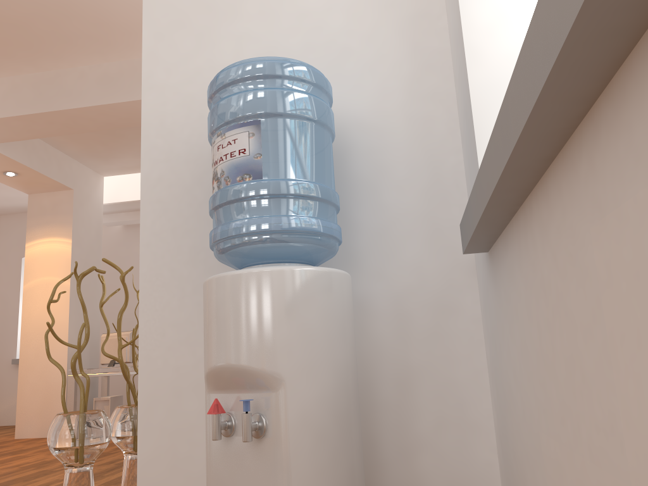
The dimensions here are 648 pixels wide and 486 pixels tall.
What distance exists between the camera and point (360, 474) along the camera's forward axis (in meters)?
1.40

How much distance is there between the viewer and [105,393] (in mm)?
7138

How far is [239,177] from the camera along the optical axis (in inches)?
58.3

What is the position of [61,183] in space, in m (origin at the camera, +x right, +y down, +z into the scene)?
(-3.22, -0.73, 6.88)

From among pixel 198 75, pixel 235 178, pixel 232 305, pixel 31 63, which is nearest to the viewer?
pixel 232 305

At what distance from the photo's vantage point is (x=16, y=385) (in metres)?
8.76

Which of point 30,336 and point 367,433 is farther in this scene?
point 30,336

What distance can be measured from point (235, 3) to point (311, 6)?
11.3 inches

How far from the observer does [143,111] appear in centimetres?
205

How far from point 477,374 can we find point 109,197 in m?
8.54

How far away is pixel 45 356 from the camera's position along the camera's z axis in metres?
6.72

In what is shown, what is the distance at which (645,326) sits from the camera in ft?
1.75

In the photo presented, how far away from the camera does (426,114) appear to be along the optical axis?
188 cm

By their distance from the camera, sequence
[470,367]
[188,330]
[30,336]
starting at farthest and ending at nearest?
[30,336]
[188,330]
[470,367]

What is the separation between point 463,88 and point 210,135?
761 millimetres

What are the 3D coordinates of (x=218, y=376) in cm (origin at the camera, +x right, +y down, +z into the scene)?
(-27, 34, 141)

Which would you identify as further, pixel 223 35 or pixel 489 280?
pixel 223 35

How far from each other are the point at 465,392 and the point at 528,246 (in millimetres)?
823

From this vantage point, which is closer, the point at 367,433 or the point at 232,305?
the point at 232,305

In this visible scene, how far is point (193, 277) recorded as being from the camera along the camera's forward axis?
1893 mm

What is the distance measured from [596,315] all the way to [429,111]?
132cm

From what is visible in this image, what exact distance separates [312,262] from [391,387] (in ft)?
1.61

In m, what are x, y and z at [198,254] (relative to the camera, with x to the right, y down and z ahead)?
(-0.43, 0.04, 1.91)
